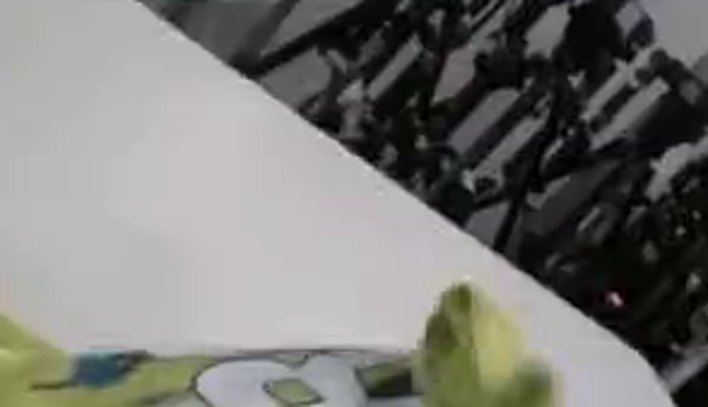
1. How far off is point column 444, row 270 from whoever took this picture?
It's roughly 0.613 meters from the lens.
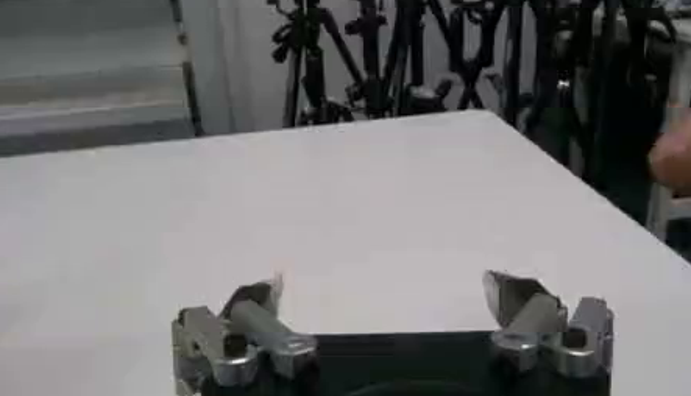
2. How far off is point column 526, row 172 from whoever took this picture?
It's roughly 0.518 meters from the lens.
